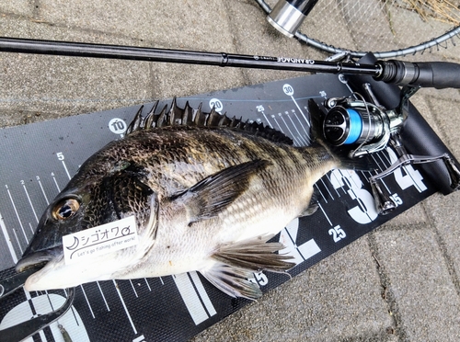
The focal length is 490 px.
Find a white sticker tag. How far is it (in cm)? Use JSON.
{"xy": [99, 240], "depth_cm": 32.2}
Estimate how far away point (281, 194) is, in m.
0.429
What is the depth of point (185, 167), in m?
0.368
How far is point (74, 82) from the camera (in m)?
0.479
